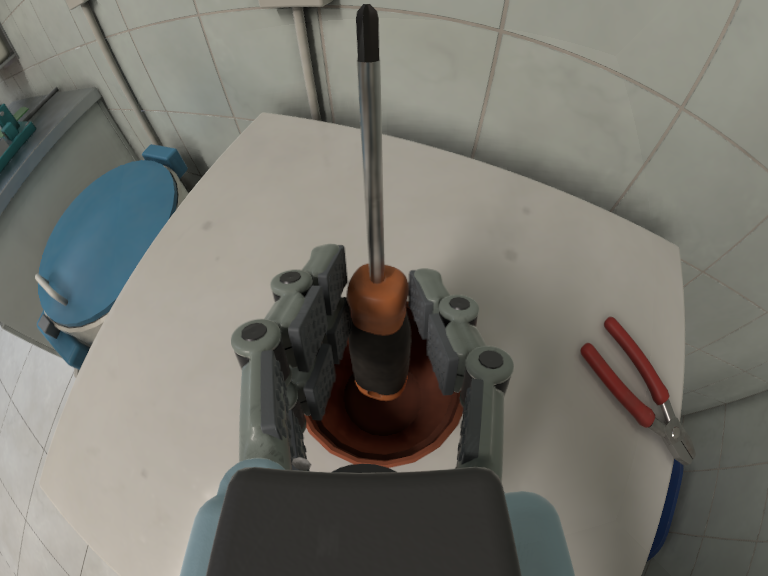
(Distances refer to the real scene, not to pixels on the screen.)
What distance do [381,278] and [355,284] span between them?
0.01 meters

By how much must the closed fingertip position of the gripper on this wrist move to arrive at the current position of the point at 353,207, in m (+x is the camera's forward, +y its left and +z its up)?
(0.194, 0.028, 0.086)

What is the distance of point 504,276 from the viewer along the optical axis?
0.30m

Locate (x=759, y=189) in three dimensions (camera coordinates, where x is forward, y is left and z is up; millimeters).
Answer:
(214, -440, 116)

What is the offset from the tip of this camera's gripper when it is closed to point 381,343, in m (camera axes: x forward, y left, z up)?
(0.012, -0.001, -0.021)

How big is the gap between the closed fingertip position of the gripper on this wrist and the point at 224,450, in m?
0.20

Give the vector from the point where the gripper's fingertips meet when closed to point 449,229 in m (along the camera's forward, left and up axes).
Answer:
(0.181, -0.066, 0.061)

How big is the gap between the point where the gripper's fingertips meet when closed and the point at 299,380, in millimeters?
51

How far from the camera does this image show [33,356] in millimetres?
1090

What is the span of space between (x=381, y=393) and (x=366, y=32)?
0.18 meters

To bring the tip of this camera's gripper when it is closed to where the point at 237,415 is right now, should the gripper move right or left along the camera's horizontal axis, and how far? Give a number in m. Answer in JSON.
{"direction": "left", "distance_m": 0.117}

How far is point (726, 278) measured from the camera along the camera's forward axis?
340 mm

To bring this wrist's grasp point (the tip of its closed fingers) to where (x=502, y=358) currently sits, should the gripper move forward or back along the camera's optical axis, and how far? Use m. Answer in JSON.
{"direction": "back", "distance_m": 0.048}

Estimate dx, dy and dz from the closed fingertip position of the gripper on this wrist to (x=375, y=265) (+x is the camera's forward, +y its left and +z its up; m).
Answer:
(-0.013, 0.001, 0.013)

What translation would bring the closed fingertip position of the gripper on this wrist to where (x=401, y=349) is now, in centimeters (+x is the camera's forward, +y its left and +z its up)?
(1.9, -1.1, -2.6)

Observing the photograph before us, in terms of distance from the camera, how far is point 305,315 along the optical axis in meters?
0.10

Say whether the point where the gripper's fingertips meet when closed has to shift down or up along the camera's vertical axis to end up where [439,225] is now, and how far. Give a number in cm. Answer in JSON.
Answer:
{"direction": "up", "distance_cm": 6.5}

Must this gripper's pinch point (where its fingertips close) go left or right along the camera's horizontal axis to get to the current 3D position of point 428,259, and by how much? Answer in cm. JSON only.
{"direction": "right", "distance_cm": 4.3}

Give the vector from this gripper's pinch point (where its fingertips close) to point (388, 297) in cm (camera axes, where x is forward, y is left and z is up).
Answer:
(-0.8, -0.4, 0.1)
